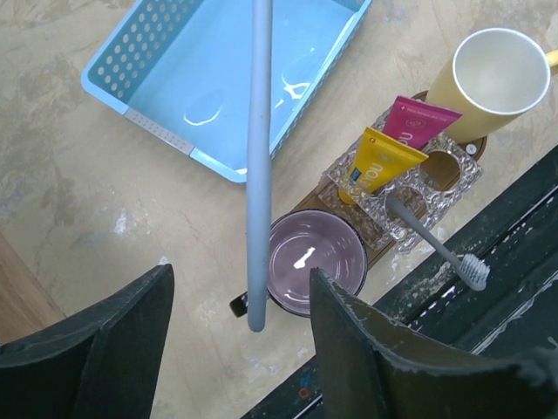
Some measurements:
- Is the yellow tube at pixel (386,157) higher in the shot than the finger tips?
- Yes.
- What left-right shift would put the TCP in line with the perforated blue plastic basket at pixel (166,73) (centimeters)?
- Left by 10.9 centimeters.
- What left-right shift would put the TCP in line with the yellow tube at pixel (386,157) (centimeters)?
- Right by 10.1 centimeters.
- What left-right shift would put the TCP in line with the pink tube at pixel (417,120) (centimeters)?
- Right by 12.3 centimeters.
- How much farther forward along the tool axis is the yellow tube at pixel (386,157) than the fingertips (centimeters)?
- ~13.3 centimeters.
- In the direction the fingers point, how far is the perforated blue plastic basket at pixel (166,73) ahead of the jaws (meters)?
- ~0.357 meters.
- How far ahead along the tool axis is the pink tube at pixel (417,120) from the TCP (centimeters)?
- ~15.3 centimeters.
